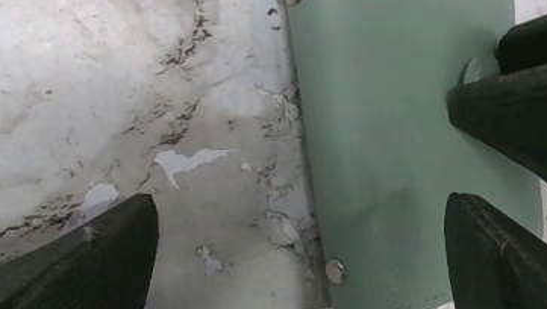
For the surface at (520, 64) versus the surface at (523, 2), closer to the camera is the surface at (520, 64).
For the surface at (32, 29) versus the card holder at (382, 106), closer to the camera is the surface at (32, 29).
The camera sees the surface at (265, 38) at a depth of 17 centimetres.
